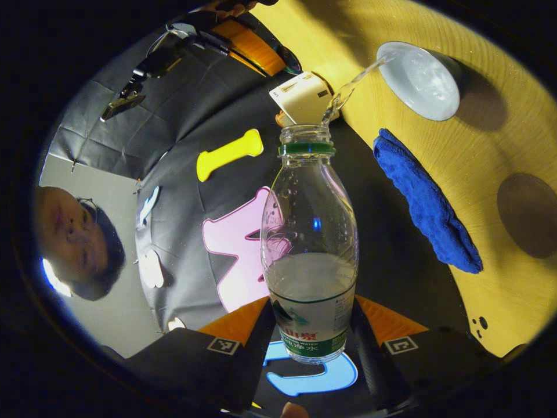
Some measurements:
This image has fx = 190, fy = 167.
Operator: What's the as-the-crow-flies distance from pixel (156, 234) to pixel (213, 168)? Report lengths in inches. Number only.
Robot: 17.1
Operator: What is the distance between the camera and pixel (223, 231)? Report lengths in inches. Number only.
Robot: 21.4
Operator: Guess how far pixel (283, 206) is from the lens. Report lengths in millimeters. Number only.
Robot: 100
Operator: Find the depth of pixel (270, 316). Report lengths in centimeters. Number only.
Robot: 11.8
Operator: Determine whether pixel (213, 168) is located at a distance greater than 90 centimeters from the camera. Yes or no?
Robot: no
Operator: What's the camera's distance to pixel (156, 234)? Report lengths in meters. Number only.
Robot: 0.716
